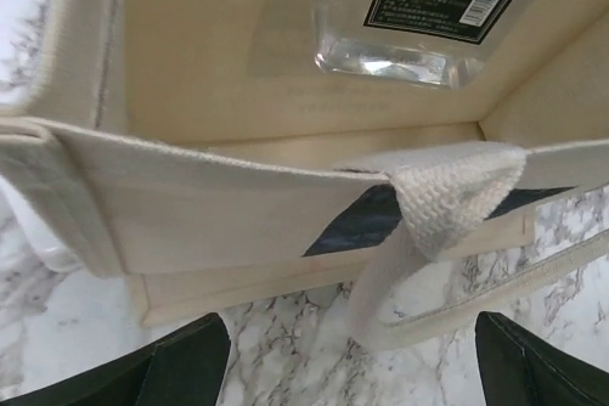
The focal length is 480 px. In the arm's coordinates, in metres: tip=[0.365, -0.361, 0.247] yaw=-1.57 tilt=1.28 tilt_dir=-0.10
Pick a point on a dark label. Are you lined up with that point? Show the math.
Dark label: at (440, 1)
Spot straight below the gripper: (266, 400)
Gap right in the image ≈ 0.023 m
Gap up in the image ≈ 0.112 m
Image right, in the arm's axes = (cos(yaw), sin(yaw)) = (cos(-1.57), sin(-1.57)) = (0.001, -1.000)
Image up, in the arm's axes = (-sin(yaw), cos(yaw)) = (1.000, 0.001)
Move = gap right × image right + gap up × image up = 0.023 × (0.001, -1.000) + 0.112 × (1.000, 0.001) = (0.112, -0.023) m
New position = tip + move = (0.365, -0.361) + (0.112, -0.023) = (0.477, -0.384) m
Distance to move = √(0.112² + (-0.023)²) = 0.114 m
Lined up (within 0.02 m)? 0.114 ≥ 0.02, so no
